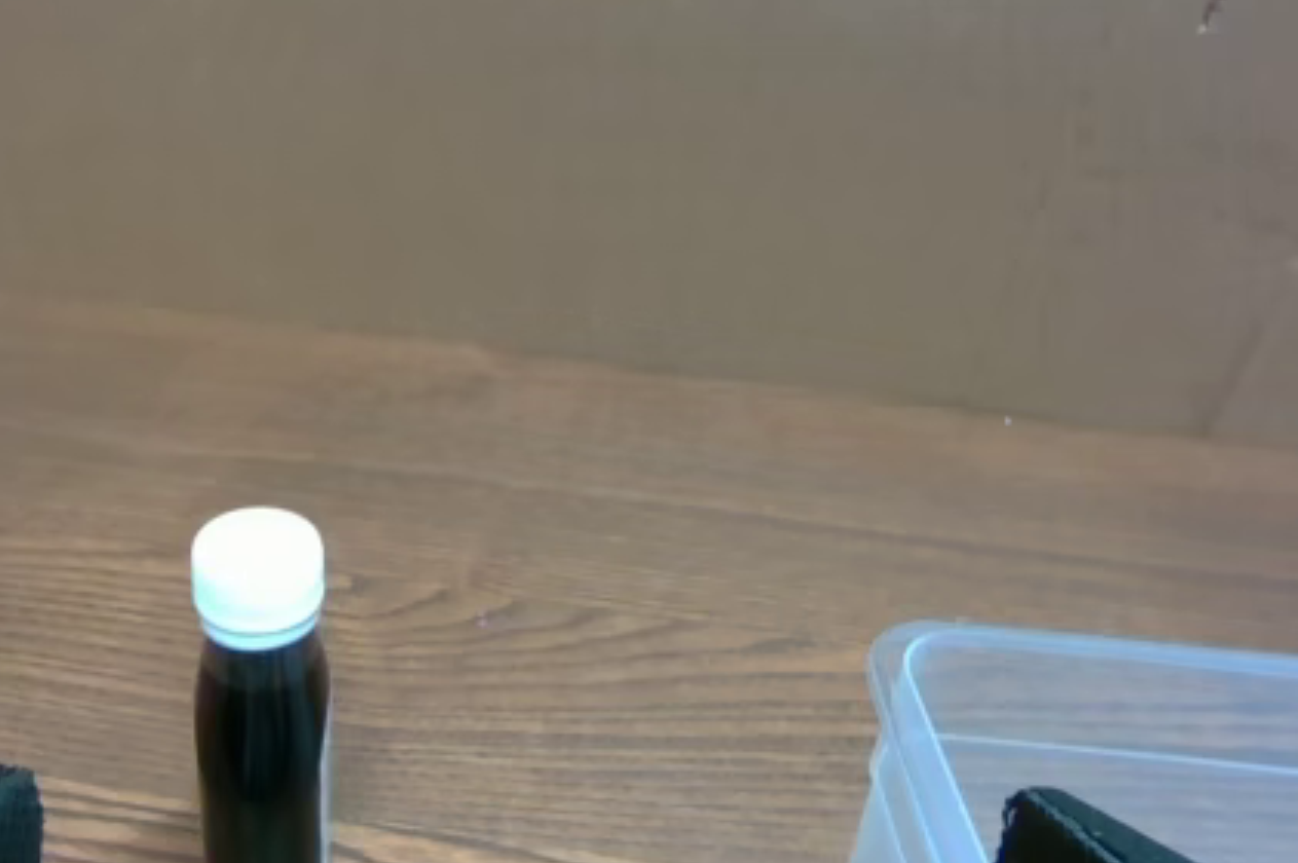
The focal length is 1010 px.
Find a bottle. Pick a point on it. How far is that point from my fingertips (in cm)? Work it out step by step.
Where the fingertips would meet: pixel (506, 825), depth ≈ 9.5 cm
Bottle: pixel (254, 550), depth ≈ 22.9 cm
Forward = object depth - fingertip depth = 22.9 - 9.5 = 13.4 cm
Right of the fingertips ≈ -5.9 cm
Down from the fingertips ≈ -1.6 cm
Straight-line distance = √(forward² + right² + down²) = √(13.4² + (-5.9)² + (-1.6)²) = 14.7 cm
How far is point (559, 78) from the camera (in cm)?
53.4
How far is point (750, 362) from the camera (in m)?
0.61
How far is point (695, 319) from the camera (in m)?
0.60
